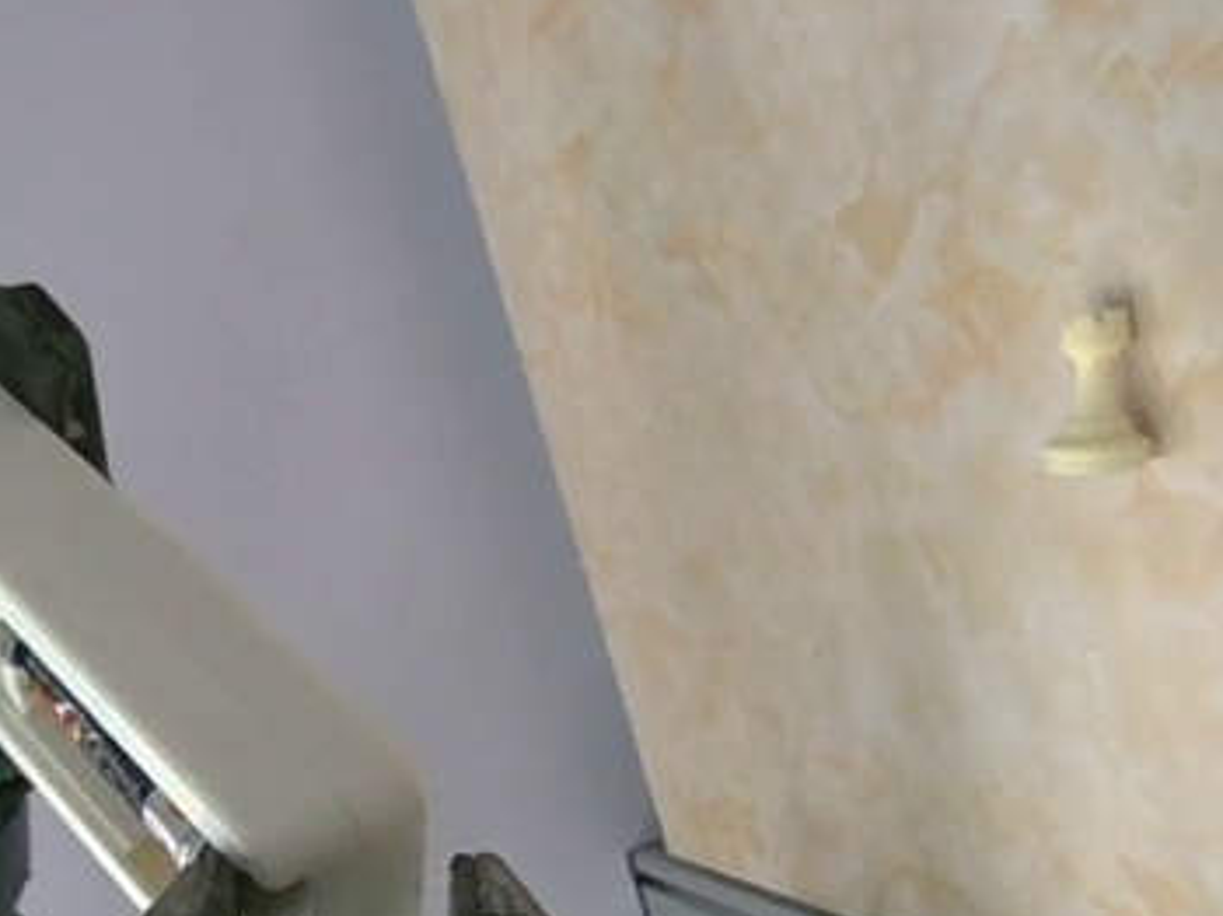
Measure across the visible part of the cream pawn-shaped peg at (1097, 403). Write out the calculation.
Actual size ≈ 3.6 cm
Edge pixels: (1097, 316), (1097, 473)
Size in the image = 473 - 316 = 157 px
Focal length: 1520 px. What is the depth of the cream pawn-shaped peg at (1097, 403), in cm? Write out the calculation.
Depth = focal length · actual size / size in the image = 1520 · 3.6 / 157 = 34.9 cm
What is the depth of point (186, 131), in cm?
76.5
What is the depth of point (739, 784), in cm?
66.1
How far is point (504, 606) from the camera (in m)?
0.81
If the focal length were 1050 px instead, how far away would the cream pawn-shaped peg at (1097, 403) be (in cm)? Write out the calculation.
Depth = focal length · actual size / size in the image = 1050 · 3.6 / 157 = 24.1 cm
